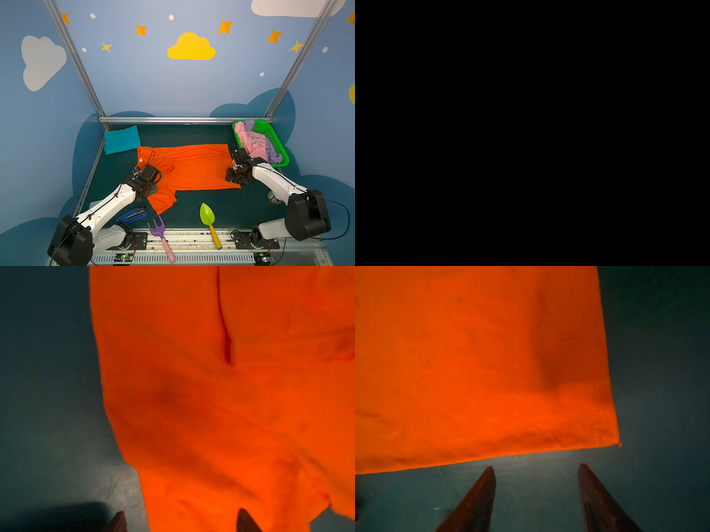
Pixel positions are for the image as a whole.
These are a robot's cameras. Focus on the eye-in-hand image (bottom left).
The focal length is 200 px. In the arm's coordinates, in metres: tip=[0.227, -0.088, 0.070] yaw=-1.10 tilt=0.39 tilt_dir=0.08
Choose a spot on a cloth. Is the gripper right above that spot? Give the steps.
Cloth: at (269, 393)
Going straight down, the gripper lands at: (169, 455)
Error right in the image ~ 0.078 m
Error up in the image ~ 0.042 m
Image right, in the arm's axes = (cos(yaw), sin(yaw)) = (cos(-1.10), sin(-1.10)) = (0.454, -0.891)
Image up, in the arm's axes = (-sin(yaw), cos(yaw)) = (0.891, 0.454)
Move = error right * image right + error up * image up = 0.078 * (0.454, -0.891) + 0.042 * (0.891, 0.454) = (0.073, -0.050) m
New position = tip + move = (0.227, -0.088) + (0.073, -0.050) = (0.300, -0.138) m
Distance to move = sqrt(0.073**2 + (-0.050)**2) = 0.088 m
Lined up (within 0.02 m)? 0.088 >= 0.02, so no
